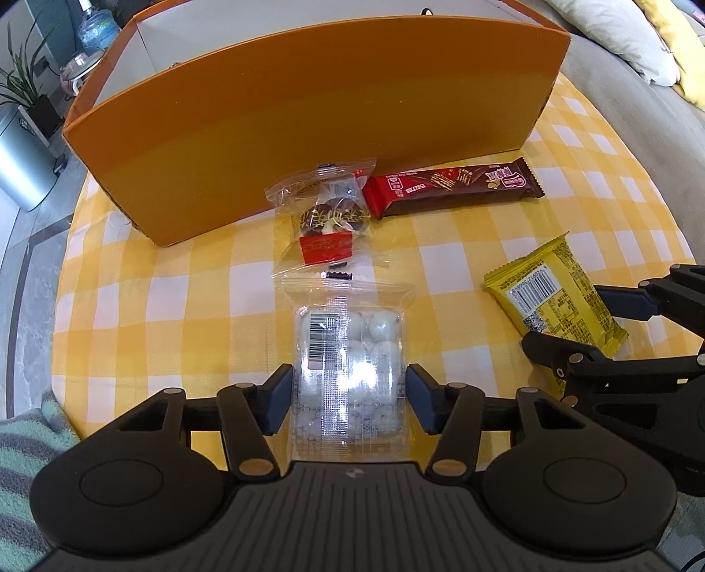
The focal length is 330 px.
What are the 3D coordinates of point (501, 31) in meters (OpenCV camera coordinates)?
(0.079, -0.142, 0.121)

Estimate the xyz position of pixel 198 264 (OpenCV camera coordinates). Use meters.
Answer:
(-0.097, -0.018, 0.189)

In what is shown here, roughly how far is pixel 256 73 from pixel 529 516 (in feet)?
0.557

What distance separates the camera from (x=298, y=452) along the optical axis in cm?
13.1

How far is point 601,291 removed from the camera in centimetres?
15.6

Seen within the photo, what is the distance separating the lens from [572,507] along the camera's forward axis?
0.040m

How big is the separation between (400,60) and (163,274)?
0.186 m

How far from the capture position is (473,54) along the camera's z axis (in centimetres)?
13.4

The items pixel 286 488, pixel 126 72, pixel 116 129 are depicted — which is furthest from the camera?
pixel 126 72

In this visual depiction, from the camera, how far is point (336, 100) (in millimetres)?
143

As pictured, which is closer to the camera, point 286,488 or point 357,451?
point 286,488

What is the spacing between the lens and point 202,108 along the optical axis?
4.71 inches

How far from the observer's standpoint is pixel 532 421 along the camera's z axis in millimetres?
73

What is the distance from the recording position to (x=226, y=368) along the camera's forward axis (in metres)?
0.165

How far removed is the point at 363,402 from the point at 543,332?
10.4cm

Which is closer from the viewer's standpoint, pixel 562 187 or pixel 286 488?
pixel 286 488

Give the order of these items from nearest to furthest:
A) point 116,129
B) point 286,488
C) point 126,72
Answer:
point 286,488
point 116,129
point 126,72

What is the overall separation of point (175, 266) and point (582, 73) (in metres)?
0.674

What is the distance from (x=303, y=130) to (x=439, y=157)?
0.337ft

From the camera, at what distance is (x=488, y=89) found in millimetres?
160

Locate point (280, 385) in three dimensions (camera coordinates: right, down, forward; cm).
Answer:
(-2.8, 3.5, 12.2)

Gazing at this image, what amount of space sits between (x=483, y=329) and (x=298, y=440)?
11.3 centimetres

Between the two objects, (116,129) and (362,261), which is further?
(362,261)
